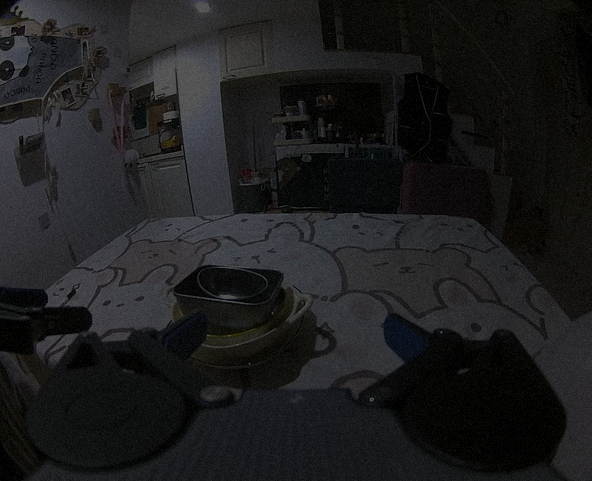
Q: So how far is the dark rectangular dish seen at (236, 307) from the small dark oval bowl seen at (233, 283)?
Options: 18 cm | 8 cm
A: 8 cm
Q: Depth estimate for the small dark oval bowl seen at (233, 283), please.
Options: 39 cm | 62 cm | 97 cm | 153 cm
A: 39 cm
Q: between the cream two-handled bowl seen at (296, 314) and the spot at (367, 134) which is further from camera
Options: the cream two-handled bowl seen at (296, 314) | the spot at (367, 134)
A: the spot at (367, 134)
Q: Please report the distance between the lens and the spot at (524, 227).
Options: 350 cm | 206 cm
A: 206 cm
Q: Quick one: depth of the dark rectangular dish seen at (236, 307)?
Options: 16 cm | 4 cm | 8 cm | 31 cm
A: 31 cm
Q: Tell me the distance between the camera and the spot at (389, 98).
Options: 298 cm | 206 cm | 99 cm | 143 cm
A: 206 cm
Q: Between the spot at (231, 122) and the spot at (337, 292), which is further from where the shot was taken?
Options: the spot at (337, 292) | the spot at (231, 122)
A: the spot at (231, 122)
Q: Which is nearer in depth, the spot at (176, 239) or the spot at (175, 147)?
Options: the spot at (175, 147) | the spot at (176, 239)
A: the spot at (176, 239)
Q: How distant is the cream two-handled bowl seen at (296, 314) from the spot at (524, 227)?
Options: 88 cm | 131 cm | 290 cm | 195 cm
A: 290 cm
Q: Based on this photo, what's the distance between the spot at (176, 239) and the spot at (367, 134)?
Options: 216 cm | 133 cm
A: 216 cm
